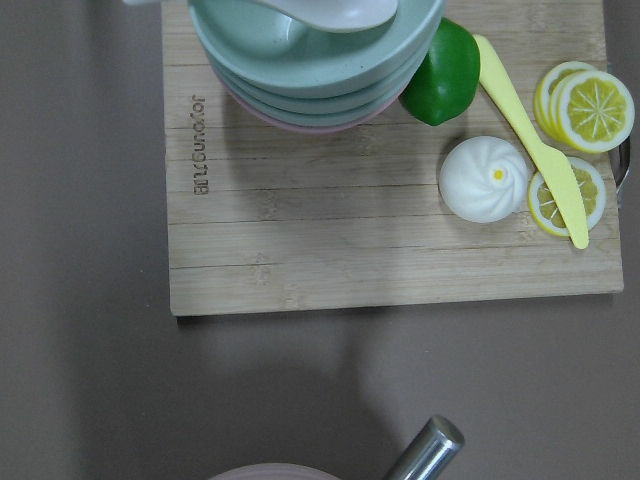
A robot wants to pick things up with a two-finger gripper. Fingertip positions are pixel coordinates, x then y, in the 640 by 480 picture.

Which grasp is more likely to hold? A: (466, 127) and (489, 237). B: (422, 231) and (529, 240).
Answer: A

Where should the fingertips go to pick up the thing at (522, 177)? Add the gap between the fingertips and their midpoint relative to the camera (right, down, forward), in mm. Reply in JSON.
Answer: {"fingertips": [[456, 129], [497, 235]], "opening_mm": 81, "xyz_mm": [111, -40, 330]}

